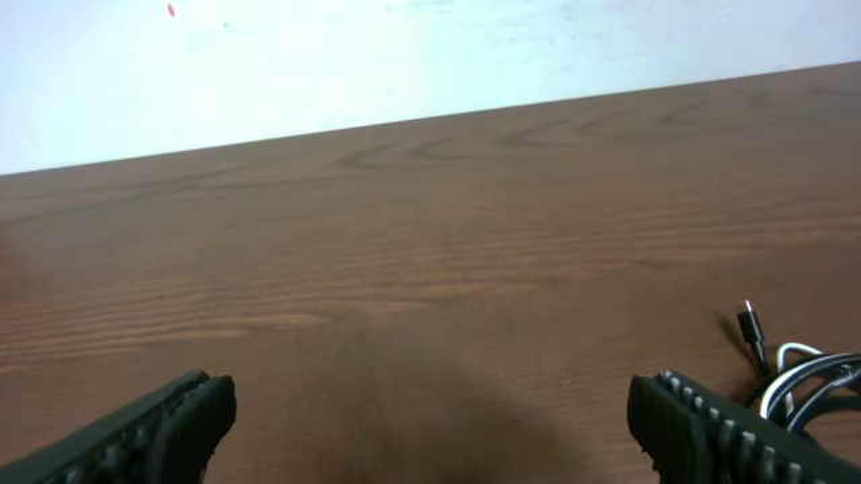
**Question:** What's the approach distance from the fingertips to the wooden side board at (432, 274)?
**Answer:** 0.240 m.

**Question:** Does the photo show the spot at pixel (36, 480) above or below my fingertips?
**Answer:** Below.

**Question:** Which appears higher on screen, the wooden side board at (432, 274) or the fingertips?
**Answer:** The wooden side board at (432, 274).

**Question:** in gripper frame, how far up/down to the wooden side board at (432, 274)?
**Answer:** Down 0.109 m.

